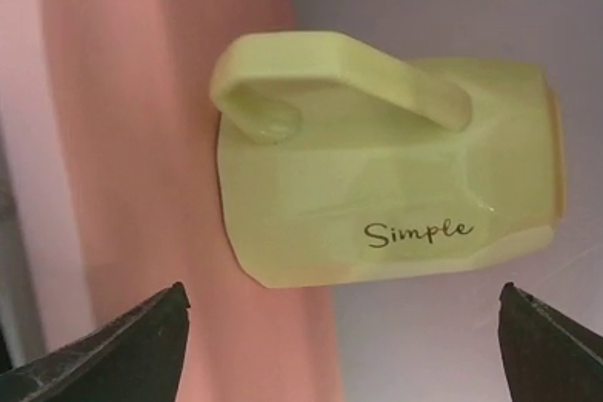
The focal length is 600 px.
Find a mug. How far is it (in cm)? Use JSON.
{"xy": [382, 159], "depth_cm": 19.0}
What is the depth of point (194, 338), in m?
0.184
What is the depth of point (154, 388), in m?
0.120
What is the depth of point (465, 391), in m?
0.348
